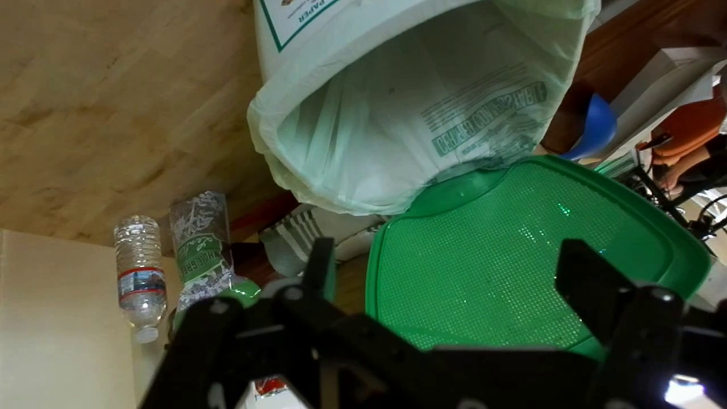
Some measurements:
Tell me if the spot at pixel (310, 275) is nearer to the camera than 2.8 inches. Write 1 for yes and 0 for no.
0
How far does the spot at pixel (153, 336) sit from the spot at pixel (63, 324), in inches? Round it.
6
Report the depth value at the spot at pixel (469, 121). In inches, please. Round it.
16
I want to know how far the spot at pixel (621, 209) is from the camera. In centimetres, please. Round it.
37
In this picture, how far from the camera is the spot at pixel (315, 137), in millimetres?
365
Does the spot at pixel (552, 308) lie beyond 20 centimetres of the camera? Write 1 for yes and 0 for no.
1
